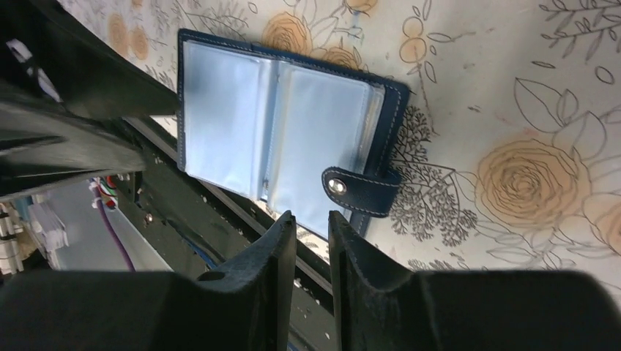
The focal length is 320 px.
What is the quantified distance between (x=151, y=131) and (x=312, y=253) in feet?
0.68

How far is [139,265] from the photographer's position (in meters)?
0.41

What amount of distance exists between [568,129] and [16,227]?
141.0 centimetres

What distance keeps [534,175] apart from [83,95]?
0.25 m

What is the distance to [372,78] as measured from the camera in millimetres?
159

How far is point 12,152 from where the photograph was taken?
0.14 metres

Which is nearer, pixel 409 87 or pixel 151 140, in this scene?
pixel 409 87

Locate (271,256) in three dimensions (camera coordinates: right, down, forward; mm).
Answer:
(-12, 22, 90)

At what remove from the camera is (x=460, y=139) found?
144 mm

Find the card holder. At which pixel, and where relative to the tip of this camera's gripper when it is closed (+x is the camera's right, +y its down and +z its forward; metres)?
(279, 131), offset (-0.020, -0.047, 0.044)

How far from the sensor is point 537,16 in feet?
0.39

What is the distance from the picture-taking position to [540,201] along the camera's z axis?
0.432ft

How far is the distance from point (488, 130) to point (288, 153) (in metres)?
0.11

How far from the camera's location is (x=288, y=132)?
0.19 meters

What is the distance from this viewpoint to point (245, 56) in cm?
19.0

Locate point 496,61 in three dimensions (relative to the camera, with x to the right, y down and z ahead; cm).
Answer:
(7.5, -4.8, 12.9)

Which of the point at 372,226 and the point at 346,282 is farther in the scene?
the point at 372,226

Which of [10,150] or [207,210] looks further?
[207,210]
